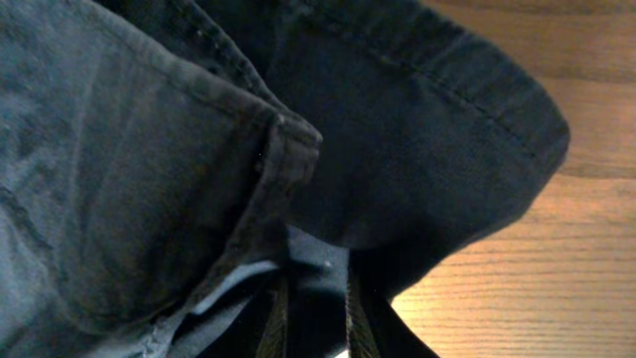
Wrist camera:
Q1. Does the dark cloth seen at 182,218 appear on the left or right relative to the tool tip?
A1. Left

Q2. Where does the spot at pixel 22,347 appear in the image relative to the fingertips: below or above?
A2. Below

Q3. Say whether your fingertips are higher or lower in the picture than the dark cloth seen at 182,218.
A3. Lower

